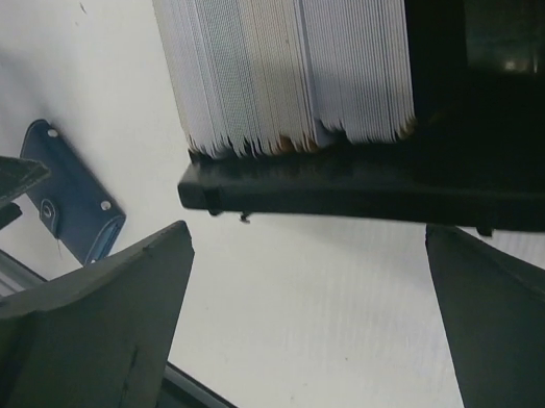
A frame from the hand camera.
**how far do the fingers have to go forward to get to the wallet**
I'd say 9.5 centimeters.

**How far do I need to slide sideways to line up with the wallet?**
My estimate is 17.4 centimeters left.

